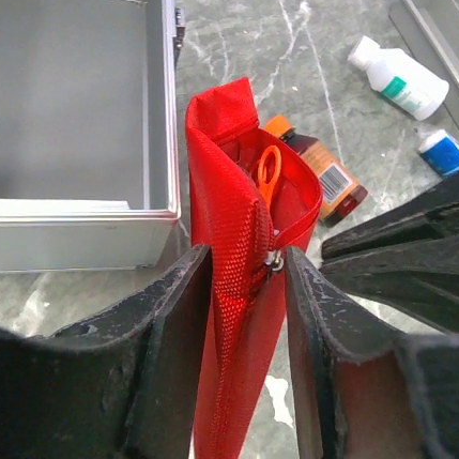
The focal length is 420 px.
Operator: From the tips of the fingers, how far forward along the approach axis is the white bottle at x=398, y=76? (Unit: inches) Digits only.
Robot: 10.9
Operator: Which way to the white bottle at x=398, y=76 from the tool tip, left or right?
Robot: right
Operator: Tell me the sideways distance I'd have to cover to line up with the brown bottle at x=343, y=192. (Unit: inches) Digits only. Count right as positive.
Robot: +2.3
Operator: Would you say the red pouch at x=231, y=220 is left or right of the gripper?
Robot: left
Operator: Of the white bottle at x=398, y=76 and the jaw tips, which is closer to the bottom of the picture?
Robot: The jaw tips
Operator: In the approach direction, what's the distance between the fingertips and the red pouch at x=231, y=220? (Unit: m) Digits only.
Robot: 0.007
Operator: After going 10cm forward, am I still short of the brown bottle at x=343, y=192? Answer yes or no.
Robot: Yes
